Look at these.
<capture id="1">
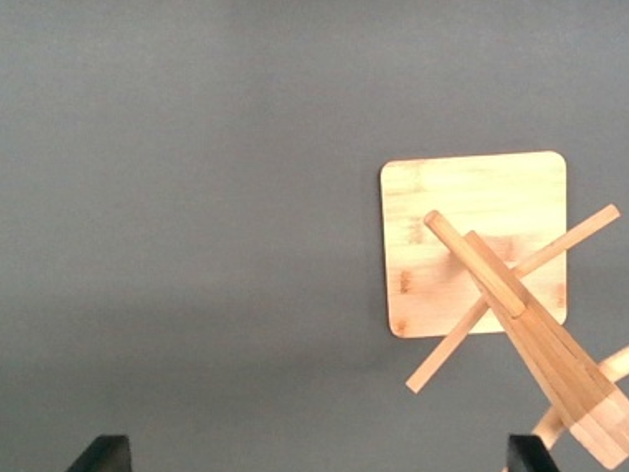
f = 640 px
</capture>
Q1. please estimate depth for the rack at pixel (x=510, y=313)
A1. 34.7 centimeters.

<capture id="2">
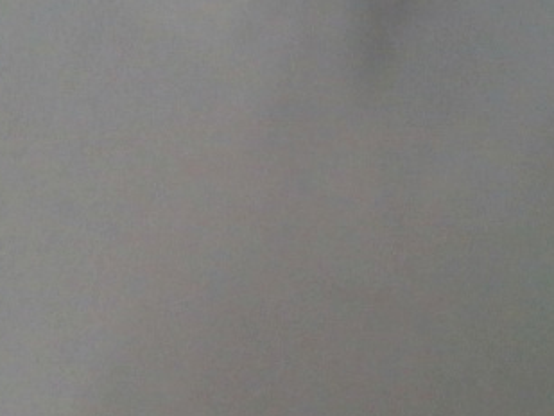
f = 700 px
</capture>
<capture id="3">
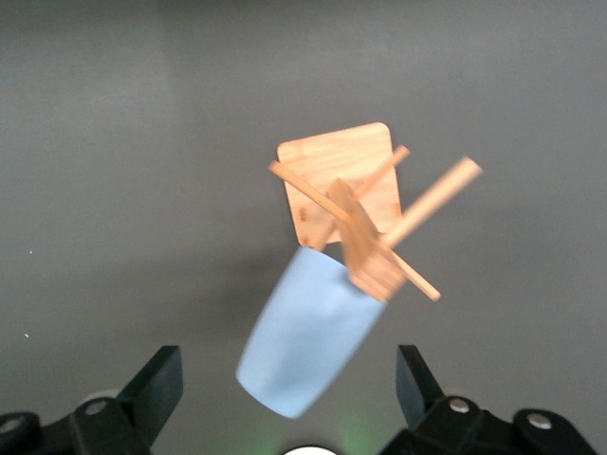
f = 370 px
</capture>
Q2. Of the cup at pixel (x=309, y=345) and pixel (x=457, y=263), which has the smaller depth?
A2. The cup at pixel (x=309, y=345).

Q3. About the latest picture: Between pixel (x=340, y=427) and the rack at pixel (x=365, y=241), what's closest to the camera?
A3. The rack at pixel (x=365, y=241).

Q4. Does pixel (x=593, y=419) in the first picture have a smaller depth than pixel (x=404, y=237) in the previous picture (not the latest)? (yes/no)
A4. Yes.

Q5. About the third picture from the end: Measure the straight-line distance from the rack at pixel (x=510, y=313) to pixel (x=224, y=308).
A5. 31.6 centimeters.

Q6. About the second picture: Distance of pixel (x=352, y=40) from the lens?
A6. 55.2 centimeters.

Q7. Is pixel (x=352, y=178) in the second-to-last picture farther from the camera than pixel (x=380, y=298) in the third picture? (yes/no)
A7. Yes.

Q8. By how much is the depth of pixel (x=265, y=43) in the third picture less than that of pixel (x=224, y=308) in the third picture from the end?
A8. 9.7 centimeters.

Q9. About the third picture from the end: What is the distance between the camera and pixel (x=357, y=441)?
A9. 61.3 centimeters.

